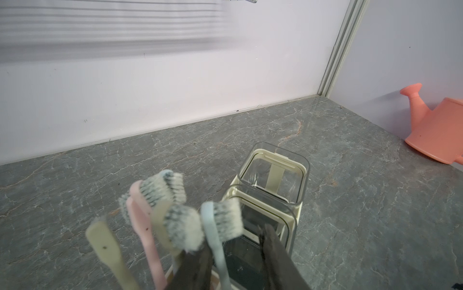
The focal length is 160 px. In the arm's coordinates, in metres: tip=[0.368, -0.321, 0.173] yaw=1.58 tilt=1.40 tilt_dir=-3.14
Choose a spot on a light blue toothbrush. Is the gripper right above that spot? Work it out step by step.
Light blue toothbrush: pixel (212, 233)
Spot straight below the gripper: (233, 235)
Error right in the picture ≈ -0.010 m
Error up in the picture ≈ -0.012 m
Picture right, in the arm's axes = (cos(yaw), sin(yaw)) = (cos(1.58), sin(1.58)) = (-0.009, 1.000)
Picture up, in the arm's axes = (-sin(yaw), cos(yaw)) = (-1.000, -0.009)
Move = error right × picture right + error up × picture up = -0.010 × (-0.009, 1.000) + (-0.012) × (-1.000, -0.009) = (0.012, -0.010) m
Goal = tip + move = (0.368, -0.321) + (0.012, -0.010) = (0.380, -0.331) m
Distance to move = √(0.012² + (-0.010)²) = 0.016 m
Lined up (within 0.02 m)? 0.016 < 0.02, so yes
